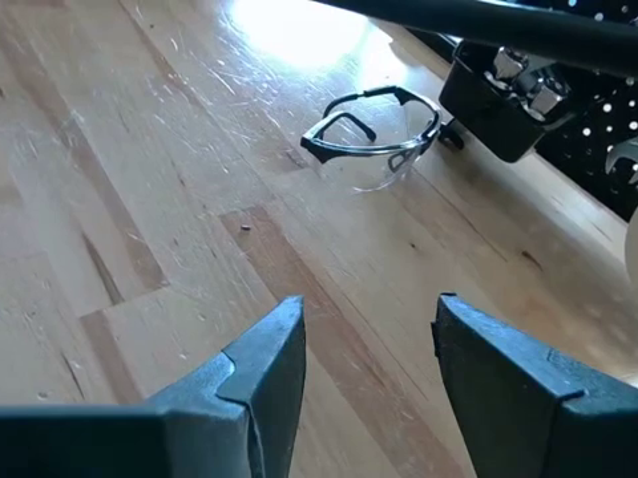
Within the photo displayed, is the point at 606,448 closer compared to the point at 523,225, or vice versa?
the point at 606,448

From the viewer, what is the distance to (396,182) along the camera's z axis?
0.337m

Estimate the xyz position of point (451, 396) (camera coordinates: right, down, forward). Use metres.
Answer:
(0.029, 0.035, 0.093)

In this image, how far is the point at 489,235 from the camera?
12.97 inches

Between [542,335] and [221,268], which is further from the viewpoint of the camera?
[542,335]

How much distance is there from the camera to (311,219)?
0.920 feet

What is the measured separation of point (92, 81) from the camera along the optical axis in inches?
12.02

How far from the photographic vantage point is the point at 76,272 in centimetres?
20.7

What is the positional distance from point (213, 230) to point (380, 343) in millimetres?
114

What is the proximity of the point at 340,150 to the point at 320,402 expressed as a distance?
15.9 centimetres

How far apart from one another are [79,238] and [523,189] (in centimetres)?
35.9

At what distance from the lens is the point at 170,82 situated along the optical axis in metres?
0.333

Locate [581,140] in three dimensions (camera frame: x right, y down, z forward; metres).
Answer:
(0.234, -0.088, 0.374)

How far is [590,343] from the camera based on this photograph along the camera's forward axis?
283 millimetres

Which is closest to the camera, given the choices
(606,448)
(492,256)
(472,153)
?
(606,448)

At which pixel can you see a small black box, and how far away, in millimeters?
(505, 98), 302 millimeters

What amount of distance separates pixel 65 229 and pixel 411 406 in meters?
0.196

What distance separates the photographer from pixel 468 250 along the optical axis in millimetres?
309
